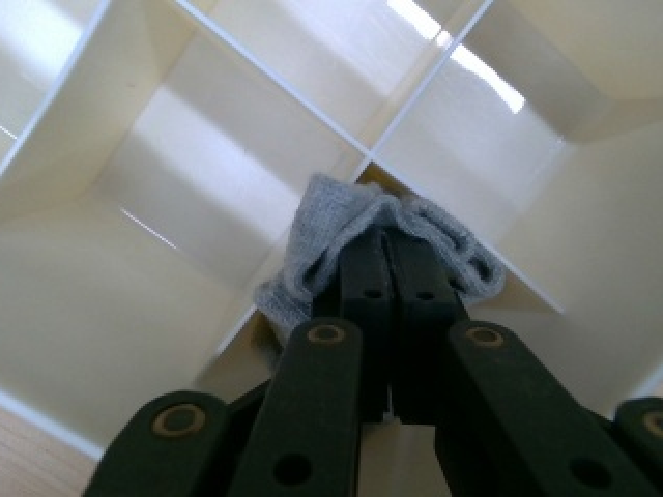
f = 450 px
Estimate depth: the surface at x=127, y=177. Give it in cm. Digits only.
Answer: 13.8
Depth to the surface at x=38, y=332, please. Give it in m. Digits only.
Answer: 0.085
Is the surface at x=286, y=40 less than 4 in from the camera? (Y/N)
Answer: N
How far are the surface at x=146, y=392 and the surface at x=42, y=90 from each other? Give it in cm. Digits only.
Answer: 9.7
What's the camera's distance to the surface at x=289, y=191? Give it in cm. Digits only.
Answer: 14.1
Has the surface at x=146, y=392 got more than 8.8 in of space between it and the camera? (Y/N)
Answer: N
